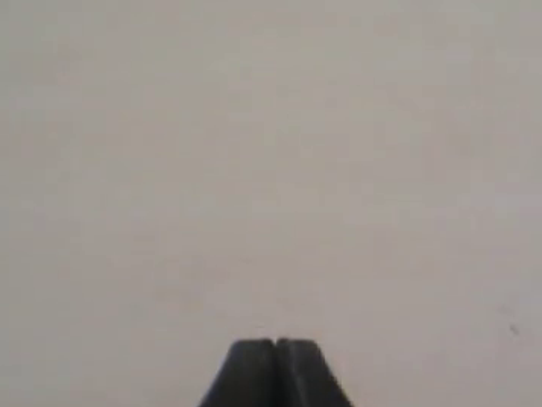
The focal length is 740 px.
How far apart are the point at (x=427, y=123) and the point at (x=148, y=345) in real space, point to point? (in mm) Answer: 146
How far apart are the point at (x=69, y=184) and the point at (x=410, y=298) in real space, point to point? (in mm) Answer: 145
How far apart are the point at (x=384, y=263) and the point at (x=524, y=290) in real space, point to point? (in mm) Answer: 59
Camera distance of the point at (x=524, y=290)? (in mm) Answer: 309
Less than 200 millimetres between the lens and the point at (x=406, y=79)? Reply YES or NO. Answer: NO
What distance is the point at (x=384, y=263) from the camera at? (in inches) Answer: 12.0
